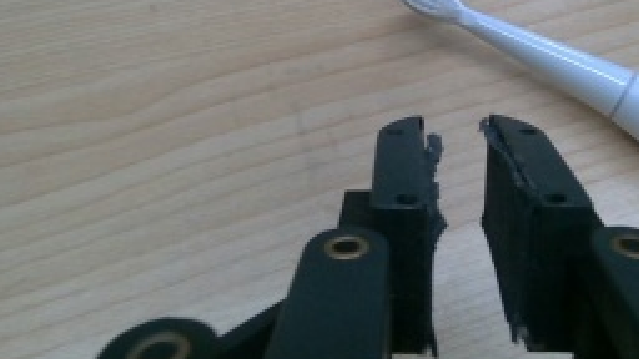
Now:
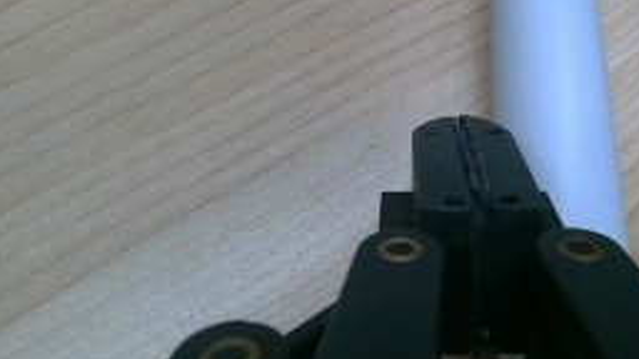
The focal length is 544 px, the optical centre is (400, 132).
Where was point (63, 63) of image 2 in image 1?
[441, 77]
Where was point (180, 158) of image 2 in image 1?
hidden
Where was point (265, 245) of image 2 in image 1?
hidden
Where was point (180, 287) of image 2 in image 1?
hidden
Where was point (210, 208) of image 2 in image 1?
hidden
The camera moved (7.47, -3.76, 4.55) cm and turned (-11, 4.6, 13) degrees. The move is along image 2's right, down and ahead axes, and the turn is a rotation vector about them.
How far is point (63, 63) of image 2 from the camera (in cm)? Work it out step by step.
Match in image 1: (441, 77)
Lens distortion: small
With the camera's turn undone = (441, 77) rotated by (11, -4.6, -13) degrees = (372, -34)
Parallax in x = 372 − 63 = 309 px
Pixels from centre = 372 − 400 = -28 px
Depth = (focal length × move right − pixels from centre × move ahead) ÷ parallax = (544 × 7.47 − (-28) × 4.55) ÷ 309 = (4063.68 − (-127.4)) ÷ 309 = 4191.08 ÷ 309 = 13.6 cm
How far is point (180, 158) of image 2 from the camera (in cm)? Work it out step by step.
Match in image 1: hidden, so can't triangulate
Depth by eye ≈ 12.6 cm
